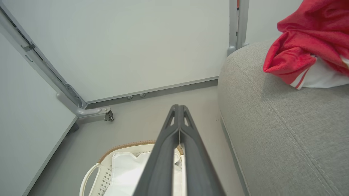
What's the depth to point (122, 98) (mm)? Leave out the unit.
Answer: 956
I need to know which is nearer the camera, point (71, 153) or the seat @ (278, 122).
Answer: seat @ (278, 122)
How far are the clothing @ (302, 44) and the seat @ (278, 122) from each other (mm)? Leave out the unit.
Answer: 120
